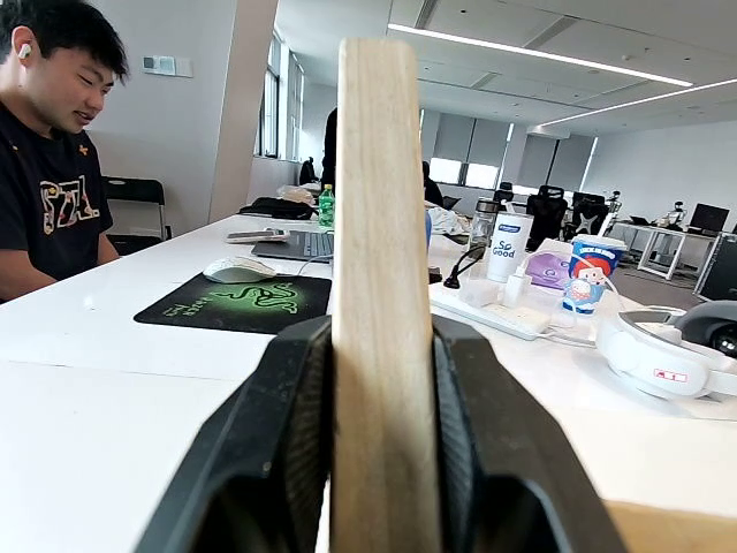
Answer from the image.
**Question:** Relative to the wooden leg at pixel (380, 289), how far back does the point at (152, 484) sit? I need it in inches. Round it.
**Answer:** 6 inches

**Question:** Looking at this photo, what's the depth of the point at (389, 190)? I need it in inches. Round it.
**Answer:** 4 inches

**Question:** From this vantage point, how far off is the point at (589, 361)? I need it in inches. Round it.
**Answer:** 20 inches

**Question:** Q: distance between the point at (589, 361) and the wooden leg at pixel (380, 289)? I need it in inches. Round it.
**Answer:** 21 inches

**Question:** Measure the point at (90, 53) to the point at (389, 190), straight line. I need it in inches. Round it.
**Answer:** 38 inches

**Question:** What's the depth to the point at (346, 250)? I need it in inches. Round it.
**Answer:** 3 inches

